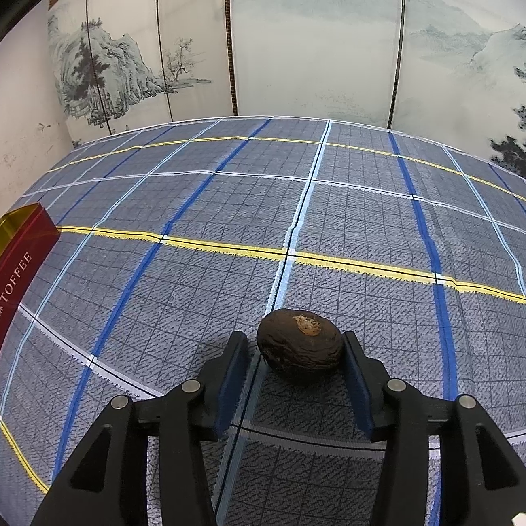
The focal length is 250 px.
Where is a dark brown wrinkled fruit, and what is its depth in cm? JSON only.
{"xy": [299, 344], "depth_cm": 10.0}
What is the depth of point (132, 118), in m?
0.922
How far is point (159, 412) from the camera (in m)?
0.065
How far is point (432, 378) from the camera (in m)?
0.111
